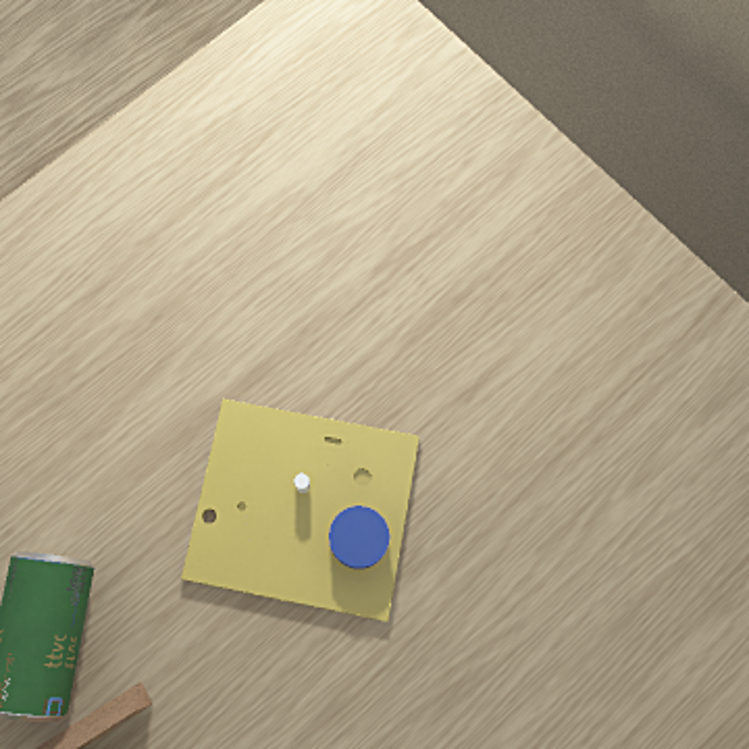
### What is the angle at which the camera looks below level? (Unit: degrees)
74°.

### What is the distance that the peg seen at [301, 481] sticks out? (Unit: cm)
2.6 cm.

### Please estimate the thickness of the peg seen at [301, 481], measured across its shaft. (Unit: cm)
1.2 cm.

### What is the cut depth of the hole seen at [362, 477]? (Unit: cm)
0.3 cm.

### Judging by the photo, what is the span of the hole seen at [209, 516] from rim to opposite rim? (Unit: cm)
1.3 cm.

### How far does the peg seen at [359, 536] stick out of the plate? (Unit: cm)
2.4 cm.

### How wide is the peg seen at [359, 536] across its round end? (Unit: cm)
4.9 cm.

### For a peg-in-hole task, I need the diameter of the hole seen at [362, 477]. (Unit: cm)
1.5 cm.

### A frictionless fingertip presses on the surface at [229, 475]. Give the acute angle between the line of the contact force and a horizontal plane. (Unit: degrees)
90°.

